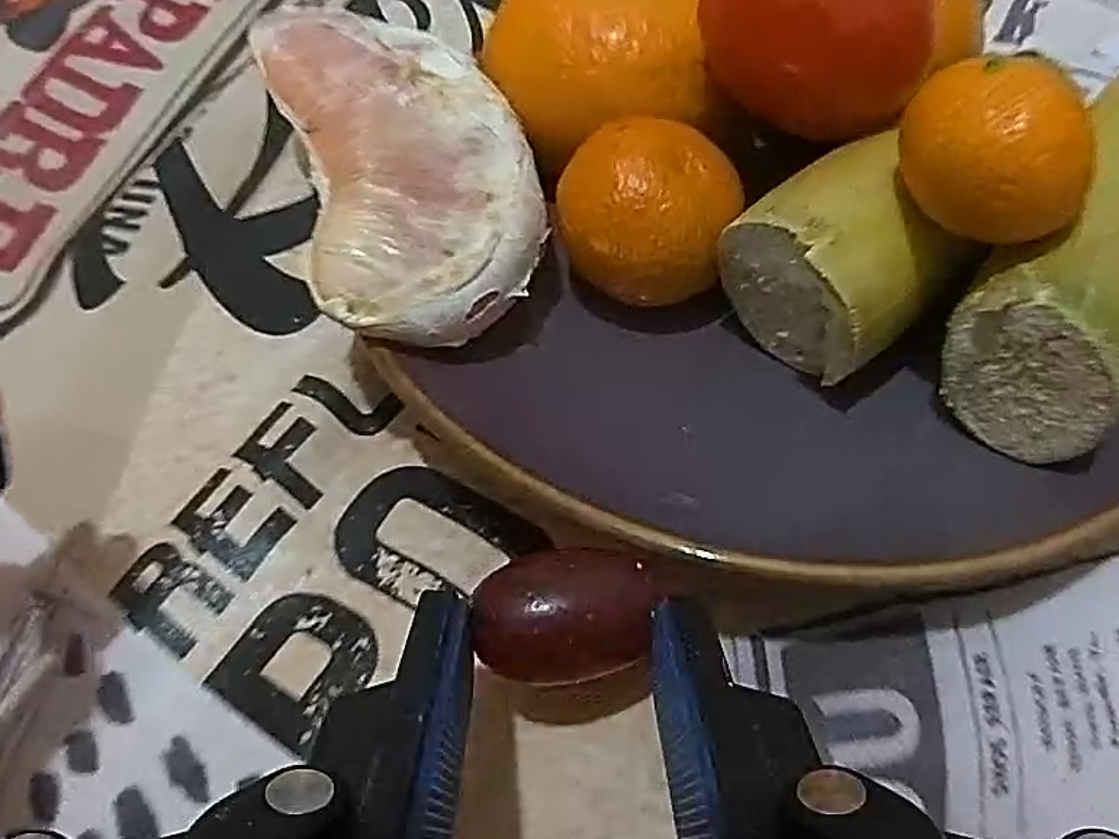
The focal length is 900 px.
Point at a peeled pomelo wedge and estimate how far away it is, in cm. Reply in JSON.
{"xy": [430, 232], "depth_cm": 15.8}
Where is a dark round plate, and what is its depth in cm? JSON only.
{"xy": [655, 430], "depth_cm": 15.3}
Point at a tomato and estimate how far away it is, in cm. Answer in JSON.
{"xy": [816, 3], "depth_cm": 14.3}
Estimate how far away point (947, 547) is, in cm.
12.1
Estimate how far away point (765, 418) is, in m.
0.156
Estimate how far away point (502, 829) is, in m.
0.125
